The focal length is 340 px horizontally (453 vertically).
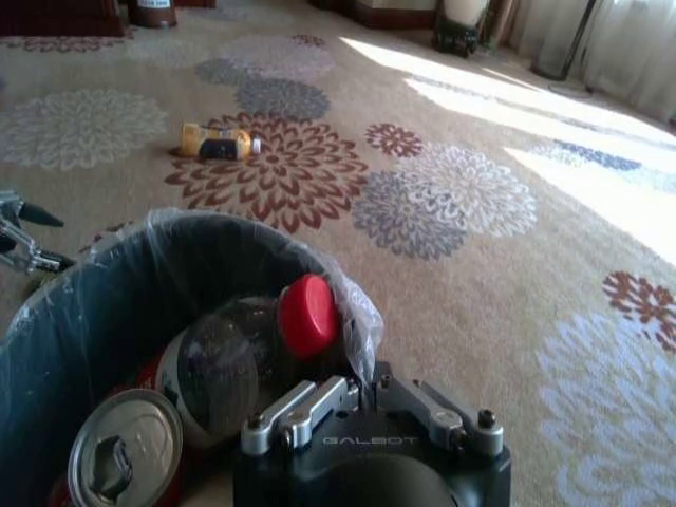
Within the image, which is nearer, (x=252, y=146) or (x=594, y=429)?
(x=594, y=429)

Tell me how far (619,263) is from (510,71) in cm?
145.3

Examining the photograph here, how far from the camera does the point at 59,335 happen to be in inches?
7.92

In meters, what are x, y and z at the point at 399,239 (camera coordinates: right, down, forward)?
(0.139, -0.040, 0.848)

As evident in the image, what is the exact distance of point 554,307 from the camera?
2.497 feet

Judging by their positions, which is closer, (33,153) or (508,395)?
(508,395)

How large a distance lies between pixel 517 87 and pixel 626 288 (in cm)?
127.4

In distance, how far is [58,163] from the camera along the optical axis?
0.871m

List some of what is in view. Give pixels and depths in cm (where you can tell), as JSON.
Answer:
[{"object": "red-capped bottle", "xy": [306, 315], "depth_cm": 16.6}, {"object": "translucent liner", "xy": [349, 297], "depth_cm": 18.5}, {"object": "can", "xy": [123, 459]}]

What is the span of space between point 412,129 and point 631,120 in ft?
4.111

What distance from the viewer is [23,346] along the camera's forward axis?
0.187 meters

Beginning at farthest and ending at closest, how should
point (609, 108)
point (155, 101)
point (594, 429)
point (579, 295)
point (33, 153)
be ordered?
point (609, 108) → point (155, 101) → point (33, 153) → point (579, 295) → point (594, 429)

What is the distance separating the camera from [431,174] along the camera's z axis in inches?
42.50

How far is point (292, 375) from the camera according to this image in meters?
0.182

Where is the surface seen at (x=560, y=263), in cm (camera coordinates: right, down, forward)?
(54.8, 0.5, 86.9)

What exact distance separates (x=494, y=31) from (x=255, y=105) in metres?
1.887

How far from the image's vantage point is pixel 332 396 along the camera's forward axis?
145 mm

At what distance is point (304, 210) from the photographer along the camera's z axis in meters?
0.872
